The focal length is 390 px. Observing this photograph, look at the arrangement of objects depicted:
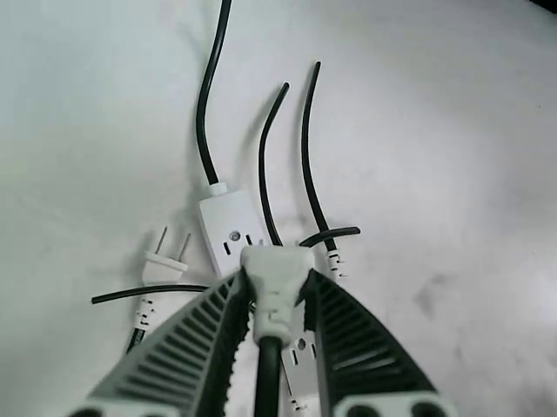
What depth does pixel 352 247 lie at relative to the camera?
0.228 m

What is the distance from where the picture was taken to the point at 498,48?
0.898 feet

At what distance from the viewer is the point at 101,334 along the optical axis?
7.73 inches

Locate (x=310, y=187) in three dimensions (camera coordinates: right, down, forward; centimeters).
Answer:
(2.3, -1.0, 22.9)

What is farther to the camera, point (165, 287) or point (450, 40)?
point (450, 40)

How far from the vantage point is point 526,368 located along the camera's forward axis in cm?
22.6

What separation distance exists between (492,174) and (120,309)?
23.4 centimetres

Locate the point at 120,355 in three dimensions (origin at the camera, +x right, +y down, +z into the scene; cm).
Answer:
(-7.4, 7.4, 19.5)

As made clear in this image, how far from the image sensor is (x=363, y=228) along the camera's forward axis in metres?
0.232

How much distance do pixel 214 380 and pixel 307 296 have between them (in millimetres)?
44

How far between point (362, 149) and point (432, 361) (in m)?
0.128

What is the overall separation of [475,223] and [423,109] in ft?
0.263

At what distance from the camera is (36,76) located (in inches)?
8.89

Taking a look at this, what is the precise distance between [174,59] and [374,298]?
7.29 inches

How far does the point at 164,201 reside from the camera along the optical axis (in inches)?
8.58

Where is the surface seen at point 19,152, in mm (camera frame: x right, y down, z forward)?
(-134, -28, 212)

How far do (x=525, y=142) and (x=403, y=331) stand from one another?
150 millimetres

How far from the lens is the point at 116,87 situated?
0.232 metres

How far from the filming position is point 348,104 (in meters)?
0.253
